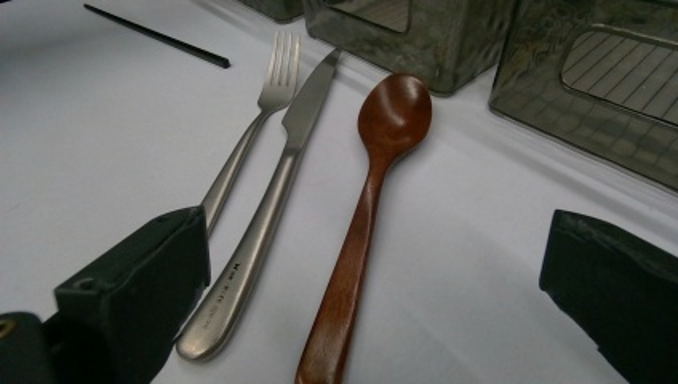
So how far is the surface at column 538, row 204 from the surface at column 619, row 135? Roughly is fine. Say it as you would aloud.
five centimetres
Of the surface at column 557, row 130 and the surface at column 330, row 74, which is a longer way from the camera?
the surface at column 330, row 74
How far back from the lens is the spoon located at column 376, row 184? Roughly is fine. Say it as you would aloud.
seventeen centimetres
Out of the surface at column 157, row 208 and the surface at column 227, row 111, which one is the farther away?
the surface at column 227, row 111
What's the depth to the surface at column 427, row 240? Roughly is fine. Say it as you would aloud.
sixteen centimetres
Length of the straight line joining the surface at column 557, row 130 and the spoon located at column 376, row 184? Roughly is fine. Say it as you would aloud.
eleven centimetres
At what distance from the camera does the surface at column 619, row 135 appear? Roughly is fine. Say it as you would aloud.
seventeen centimetres
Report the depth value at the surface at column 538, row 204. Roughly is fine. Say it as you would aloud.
seventeen centimetres
